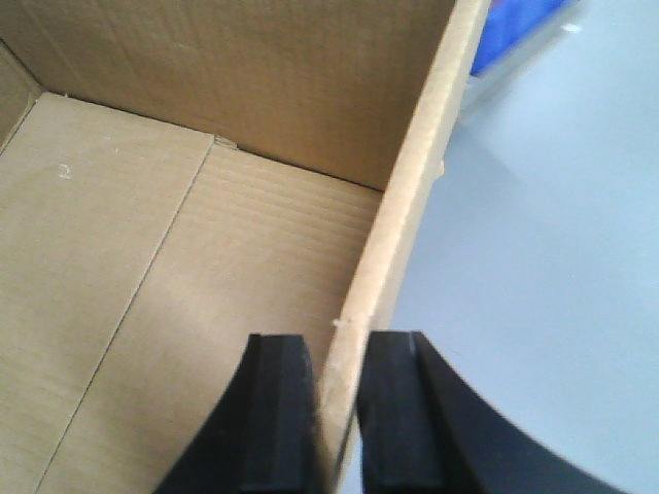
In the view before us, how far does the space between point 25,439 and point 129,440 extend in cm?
6.0

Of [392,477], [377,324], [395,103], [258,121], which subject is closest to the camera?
[392,477]

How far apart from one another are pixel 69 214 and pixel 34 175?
0.148 feet

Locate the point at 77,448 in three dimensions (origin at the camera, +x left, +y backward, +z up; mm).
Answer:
(139, -284, -120)

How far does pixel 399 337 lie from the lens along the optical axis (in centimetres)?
10.3

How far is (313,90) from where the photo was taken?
0.895 ft

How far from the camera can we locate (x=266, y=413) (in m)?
0.082

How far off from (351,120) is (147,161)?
15.6 centimetres

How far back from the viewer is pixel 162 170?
1.151 feet

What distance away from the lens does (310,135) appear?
309 millimetres

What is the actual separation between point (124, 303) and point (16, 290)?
6.8 cm

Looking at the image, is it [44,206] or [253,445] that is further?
[44,206]

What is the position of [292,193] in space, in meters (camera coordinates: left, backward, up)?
(0.025, -0.341, 0.025)

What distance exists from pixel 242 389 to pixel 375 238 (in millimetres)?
45

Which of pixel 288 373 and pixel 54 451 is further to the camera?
pixel 54 451

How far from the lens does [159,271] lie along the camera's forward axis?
32.2 cm

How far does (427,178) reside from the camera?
13.1 cm

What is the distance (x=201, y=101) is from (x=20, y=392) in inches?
7.92

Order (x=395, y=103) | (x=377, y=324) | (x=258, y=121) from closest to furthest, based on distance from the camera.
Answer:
(x=377, y=324) < (x=395, y=103) < (x=258, y=121)

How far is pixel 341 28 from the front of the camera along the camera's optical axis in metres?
0.226

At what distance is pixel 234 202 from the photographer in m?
0.340

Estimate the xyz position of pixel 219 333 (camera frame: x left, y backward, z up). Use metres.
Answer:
(0.065, -0.302, -0.061)

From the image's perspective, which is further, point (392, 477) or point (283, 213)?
point (283, 213)
